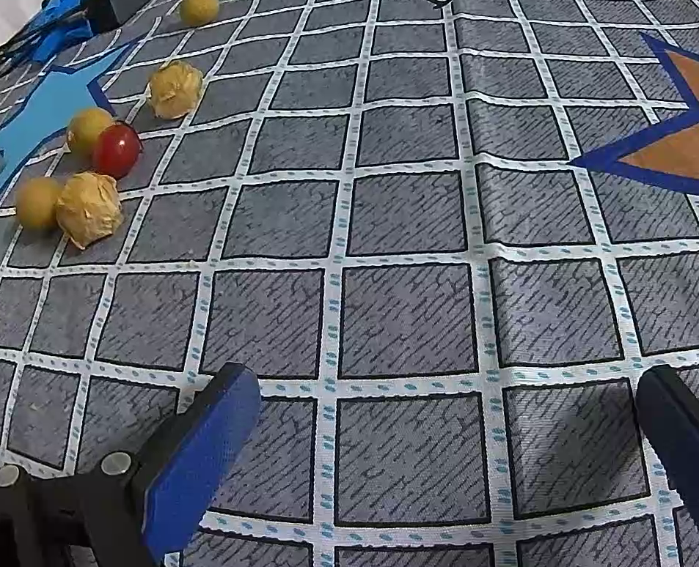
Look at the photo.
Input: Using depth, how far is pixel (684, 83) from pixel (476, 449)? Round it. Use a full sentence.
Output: The estimated distance from pixel (476, 449) to pixel (684, 83) is 19 cm.
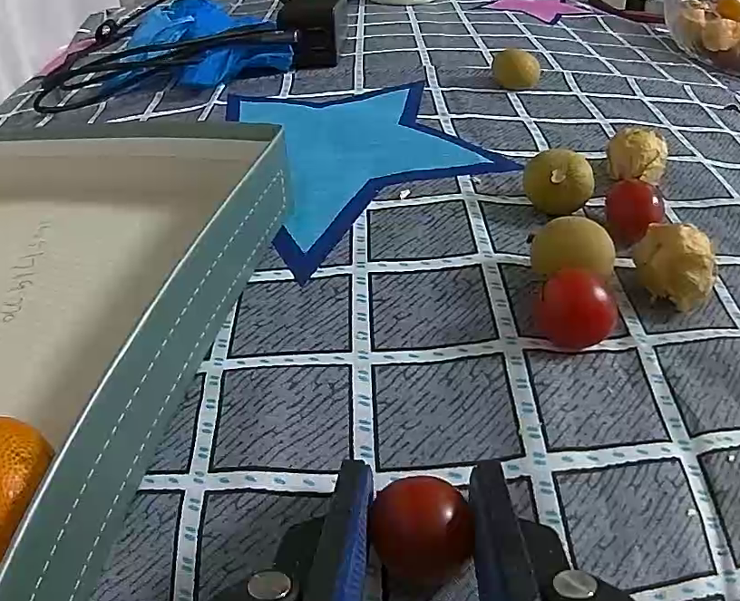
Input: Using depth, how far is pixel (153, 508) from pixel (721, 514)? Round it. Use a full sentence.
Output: The estimated distance from pixel (721, 514) to pixel (153, 508) is 14 cm.
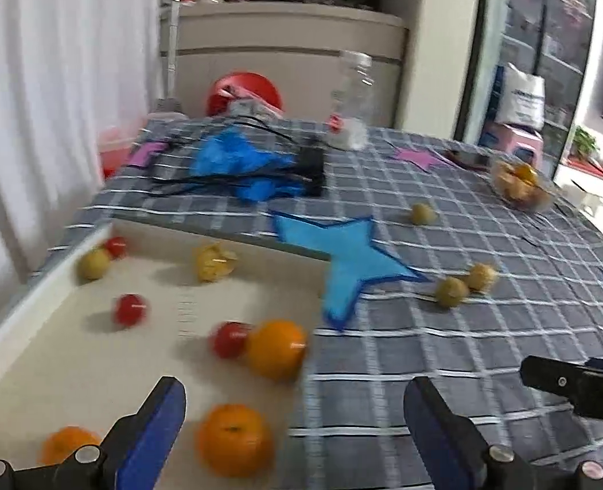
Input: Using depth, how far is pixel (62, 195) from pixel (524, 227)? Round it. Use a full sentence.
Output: The estimated distance from pixel (524, 227) to pixel (62, 195) is 94 cm.
